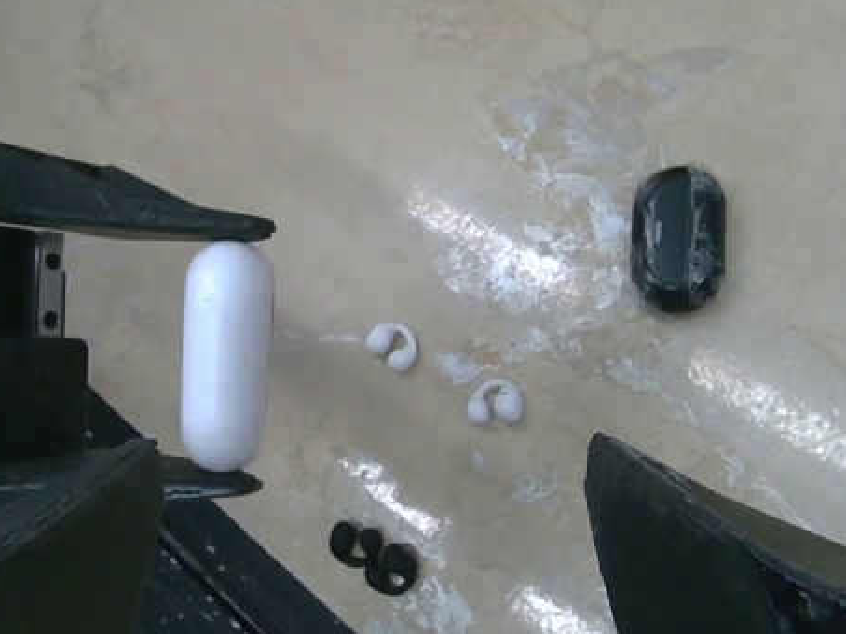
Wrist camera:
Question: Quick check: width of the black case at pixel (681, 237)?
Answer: ~0.039 meters

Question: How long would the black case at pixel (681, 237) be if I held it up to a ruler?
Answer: ~0.065 meters

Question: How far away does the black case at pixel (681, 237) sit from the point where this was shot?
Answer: ~0.315 meters

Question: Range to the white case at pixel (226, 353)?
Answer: ~0.198 meters

